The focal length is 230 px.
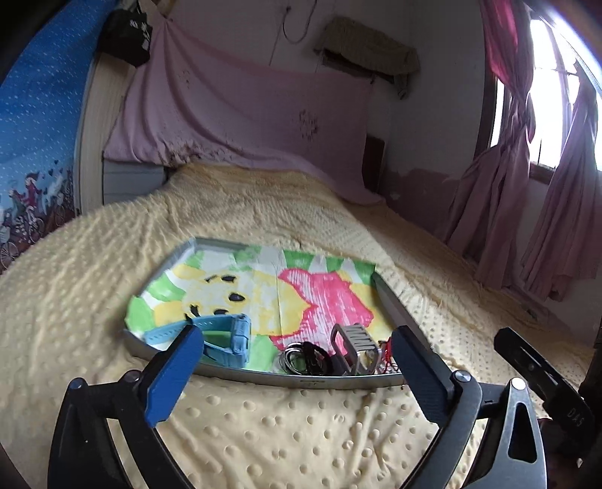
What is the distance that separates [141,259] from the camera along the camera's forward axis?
1.004 feet

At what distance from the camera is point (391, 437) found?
0.520ft

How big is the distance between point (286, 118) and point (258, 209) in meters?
1.055

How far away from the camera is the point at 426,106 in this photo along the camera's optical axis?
1.149 m

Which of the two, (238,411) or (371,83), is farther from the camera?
(371,83)

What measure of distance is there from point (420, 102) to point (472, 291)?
4.552 ft

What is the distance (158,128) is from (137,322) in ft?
4.194

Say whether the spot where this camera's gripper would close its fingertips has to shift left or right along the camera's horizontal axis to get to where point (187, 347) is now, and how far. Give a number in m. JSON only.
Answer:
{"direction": "left", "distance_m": 0.049}

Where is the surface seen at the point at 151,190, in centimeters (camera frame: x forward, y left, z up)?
(105.3, 80.4, 39.6)

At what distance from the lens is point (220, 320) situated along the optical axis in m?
0.230

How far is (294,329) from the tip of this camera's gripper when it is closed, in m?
0.162

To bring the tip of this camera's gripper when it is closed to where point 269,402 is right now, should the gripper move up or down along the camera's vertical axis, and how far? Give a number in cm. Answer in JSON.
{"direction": "down", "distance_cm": 8.9}

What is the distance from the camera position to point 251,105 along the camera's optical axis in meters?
1.267

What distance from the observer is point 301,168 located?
1194mm

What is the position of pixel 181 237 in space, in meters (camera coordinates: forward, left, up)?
(0.407, 0.222, 0.047)

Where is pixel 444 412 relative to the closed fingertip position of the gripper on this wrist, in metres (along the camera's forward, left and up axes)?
(-0.076, -0.050, -0.016)

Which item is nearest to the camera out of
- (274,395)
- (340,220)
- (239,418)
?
(239,418)

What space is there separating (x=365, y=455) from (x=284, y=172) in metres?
1.209

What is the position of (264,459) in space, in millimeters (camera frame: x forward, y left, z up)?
(127, 25, -149)

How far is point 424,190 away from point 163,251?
1.437 metres

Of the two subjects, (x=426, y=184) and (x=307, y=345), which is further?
(x=426, y=184)

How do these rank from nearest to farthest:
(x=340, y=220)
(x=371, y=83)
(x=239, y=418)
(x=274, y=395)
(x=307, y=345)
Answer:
(x=239, y=418), (x=274, y=395), (x=307, y=345), (x=340, y=220), (x=371, y=83)

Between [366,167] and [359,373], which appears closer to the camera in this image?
[359,373]

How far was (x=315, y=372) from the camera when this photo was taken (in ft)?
0.733

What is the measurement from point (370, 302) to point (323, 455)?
0.278 m

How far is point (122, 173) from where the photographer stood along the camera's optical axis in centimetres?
95.4

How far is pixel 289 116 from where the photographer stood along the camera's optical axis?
136.7cm
